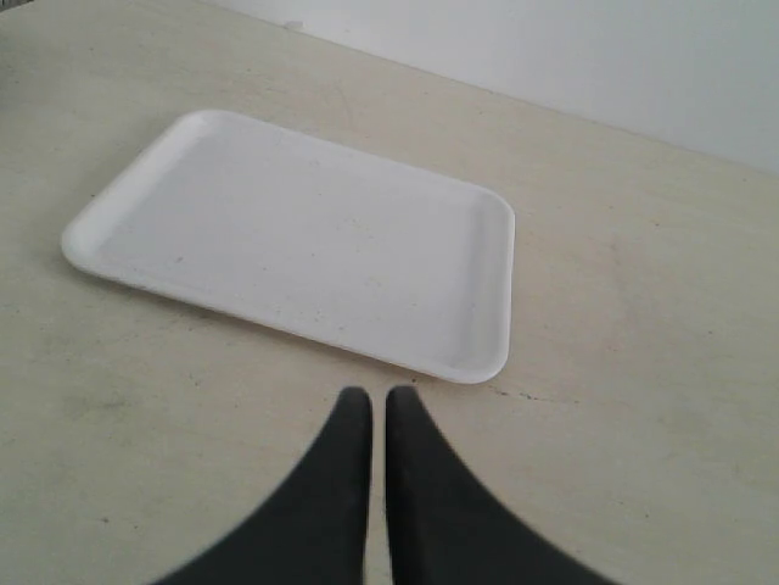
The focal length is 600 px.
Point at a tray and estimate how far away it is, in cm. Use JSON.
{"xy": [247, 218], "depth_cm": 39.6}
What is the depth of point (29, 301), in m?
0.314
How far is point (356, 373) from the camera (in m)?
0.322
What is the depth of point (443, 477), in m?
0.082
